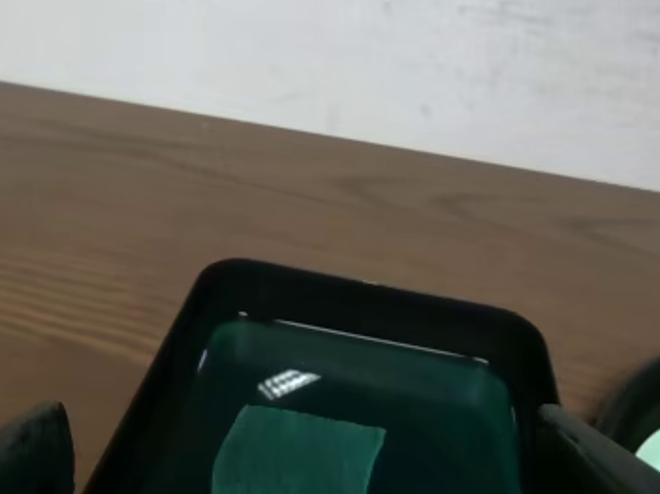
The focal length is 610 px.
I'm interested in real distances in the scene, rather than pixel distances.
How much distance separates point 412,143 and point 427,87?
0.058 meters

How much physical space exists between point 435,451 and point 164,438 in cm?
13.1

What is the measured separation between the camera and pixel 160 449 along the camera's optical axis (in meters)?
0.282

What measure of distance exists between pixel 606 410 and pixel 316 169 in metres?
0.308

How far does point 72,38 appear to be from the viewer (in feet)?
1.901

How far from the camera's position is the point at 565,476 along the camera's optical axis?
0.086 meters

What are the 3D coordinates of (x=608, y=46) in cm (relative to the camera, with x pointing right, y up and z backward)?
(23.9, 17.4, -52.9)

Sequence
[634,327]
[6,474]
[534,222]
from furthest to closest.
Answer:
[534,222] → [634,327] → [6,474]

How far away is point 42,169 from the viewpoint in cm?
48.2

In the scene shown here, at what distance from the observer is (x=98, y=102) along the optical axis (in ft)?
1.991

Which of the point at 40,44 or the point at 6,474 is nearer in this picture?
the point at 6,474

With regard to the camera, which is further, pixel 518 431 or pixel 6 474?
pixel 518 431

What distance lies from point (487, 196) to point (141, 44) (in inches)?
14.01

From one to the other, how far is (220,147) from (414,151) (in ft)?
0.620

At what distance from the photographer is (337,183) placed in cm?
52.9

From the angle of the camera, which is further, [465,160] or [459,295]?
[465,160]

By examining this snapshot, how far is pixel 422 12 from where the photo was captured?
20.87 inches

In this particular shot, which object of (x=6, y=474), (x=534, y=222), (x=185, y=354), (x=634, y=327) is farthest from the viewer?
(x=534, y=222)

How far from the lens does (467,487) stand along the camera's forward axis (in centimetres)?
29.0

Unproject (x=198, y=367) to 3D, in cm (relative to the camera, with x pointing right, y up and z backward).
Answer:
(-7.1, -6.4, -32.7)

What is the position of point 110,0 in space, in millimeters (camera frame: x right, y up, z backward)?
(-207, 232, -554)

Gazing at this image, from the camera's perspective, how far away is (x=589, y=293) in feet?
1.449

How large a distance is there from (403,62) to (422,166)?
9.7cm
